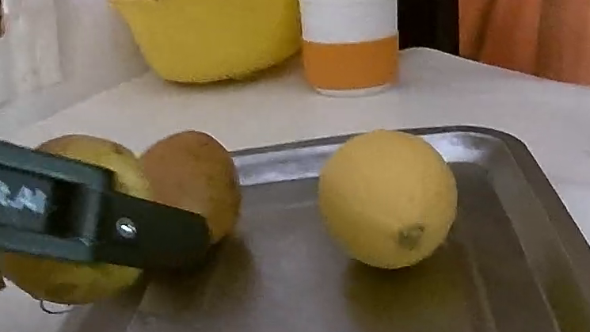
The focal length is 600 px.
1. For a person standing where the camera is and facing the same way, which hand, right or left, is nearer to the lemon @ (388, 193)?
right
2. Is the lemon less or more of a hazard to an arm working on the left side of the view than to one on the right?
less
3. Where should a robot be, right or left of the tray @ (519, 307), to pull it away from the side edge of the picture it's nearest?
left
